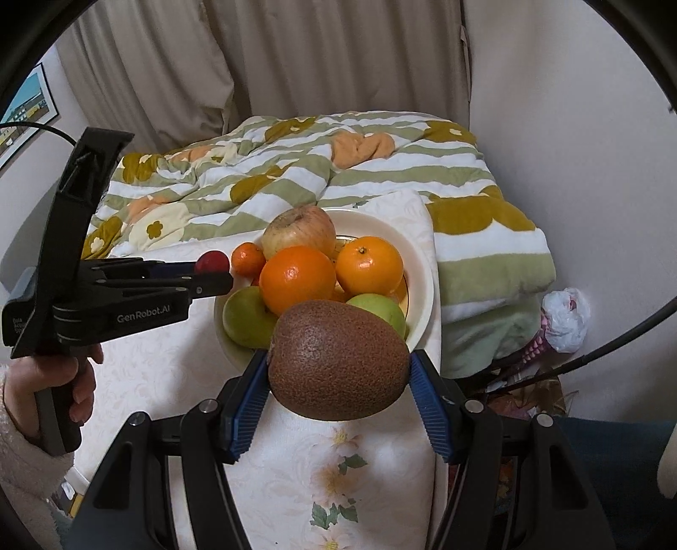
> Distance from camera: which is greater, the kiwi at (339, 360) or the spot at (524, 400)? Format: JSON
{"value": "spot at (524, 400)"}
> Distance of the spot at (260, 160) from the lens, in inches? Format: JSON
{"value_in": 32.1}
> Pick the nearer of the spot at (348, 317) and the spot at (425, 196). Format: JSON
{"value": "spot at (348, 317)"}
> How far is the spot at (163, 220) from where the picture was taken, in inches? Format: JSON
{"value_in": 27.3}
